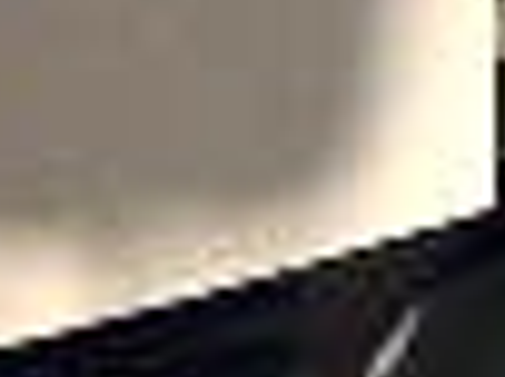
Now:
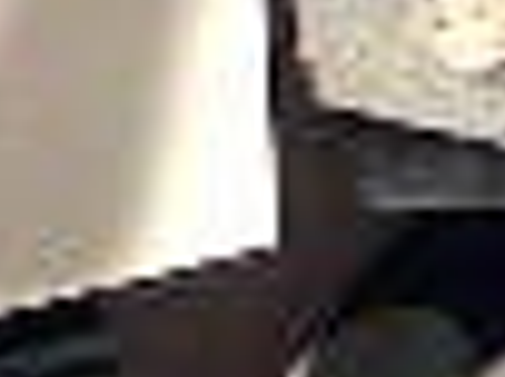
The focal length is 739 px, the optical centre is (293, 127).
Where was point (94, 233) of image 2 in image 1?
[295, 202]
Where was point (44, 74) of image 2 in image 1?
[246, 15]
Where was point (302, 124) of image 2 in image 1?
hidden
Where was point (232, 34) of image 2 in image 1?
out of view
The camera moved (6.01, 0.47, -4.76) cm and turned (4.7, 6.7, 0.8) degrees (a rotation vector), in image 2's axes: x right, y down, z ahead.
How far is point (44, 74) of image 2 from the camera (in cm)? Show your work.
Match in image 1: (246, 15)
Lens distortion: too large to triangulate
Depth ~ 31.3 cm
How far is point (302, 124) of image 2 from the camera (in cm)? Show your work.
Match in image 1: hidden, so can't triangulate
Depth ~ 137.1 cm
